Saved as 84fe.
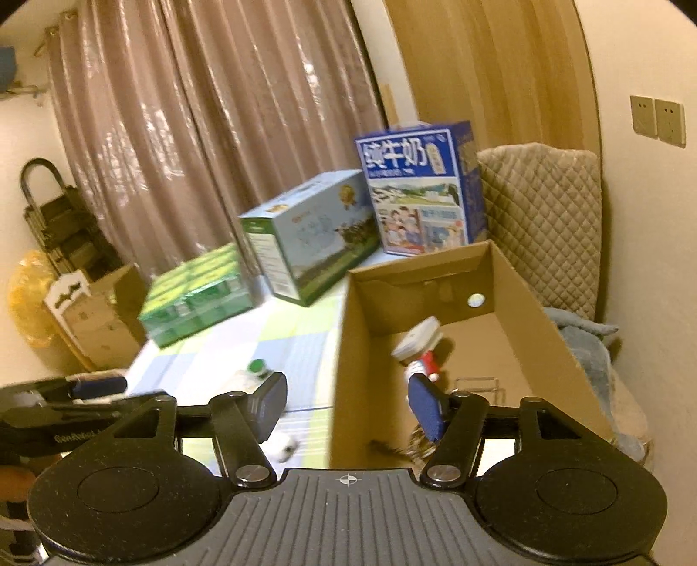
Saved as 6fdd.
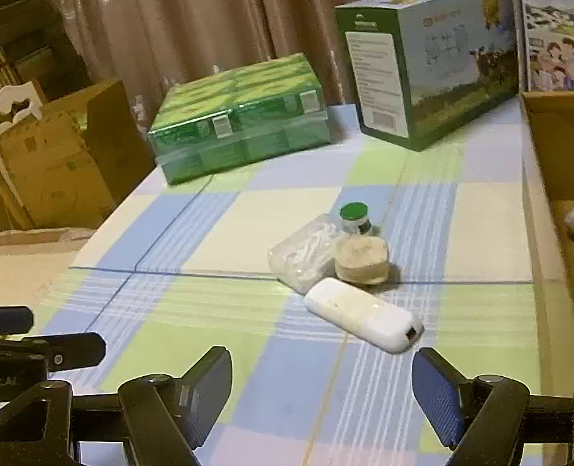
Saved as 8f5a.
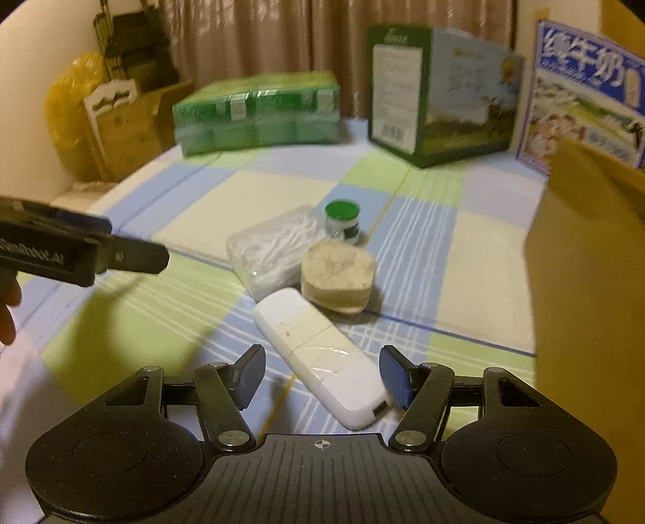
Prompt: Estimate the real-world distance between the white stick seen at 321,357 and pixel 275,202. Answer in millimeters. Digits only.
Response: 208

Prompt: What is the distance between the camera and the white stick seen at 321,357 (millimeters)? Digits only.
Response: 171

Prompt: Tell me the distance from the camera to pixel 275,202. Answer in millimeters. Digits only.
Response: 325

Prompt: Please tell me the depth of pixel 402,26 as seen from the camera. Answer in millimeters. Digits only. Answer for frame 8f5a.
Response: 275

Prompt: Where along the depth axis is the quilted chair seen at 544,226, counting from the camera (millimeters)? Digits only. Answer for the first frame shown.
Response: 667

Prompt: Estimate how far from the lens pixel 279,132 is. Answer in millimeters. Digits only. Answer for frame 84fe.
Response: 1376

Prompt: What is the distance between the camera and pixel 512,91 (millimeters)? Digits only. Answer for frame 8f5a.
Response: 370

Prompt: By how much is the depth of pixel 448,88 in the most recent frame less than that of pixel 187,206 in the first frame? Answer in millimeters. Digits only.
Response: 1258

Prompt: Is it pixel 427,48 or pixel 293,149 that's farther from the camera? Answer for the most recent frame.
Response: pixel 293,149

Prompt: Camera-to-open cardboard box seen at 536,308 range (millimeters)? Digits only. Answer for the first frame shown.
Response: 302

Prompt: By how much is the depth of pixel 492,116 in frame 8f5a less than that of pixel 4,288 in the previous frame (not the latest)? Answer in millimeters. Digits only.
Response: 800

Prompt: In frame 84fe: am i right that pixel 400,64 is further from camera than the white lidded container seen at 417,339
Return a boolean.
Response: True

